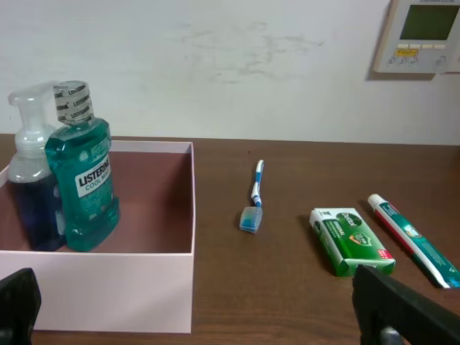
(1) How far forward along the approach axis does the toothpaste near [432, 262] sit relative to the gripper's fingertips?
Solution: The toothpaste near [432, 262] lies ahead of the gripper tips, along the gripper axis, by 18.3 cm.
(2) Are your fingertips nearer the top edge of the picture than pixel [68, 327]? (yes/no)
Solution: Yes.
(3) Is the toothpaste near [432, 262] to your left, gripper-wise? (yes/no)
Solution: no
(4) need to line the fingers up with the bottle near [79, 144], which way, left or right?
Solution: In this image, the bottle near [79, 144] sits on the gripper's left.
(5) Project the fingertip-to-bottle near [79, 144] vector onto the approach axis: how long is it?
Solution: The axial distance from the jaws to the bottle near [79, 144] is 19.7 cm.
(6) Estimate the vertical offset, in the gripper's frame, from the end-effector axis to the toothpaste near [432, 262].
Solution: For the arm to point straight at the toothpaste near [432, 262], its up/down shift in the gripper's own frame is 14.8 cm down.
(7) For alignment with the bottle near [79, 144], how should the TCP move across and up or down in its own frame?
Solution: The in-plane displacement from the gripper axis to the bottle near [79, 144] amounts to 10.1 cm left and 2.4 cm down.
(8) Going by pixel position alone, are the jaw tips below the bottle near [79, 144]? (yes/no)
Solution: Yes.
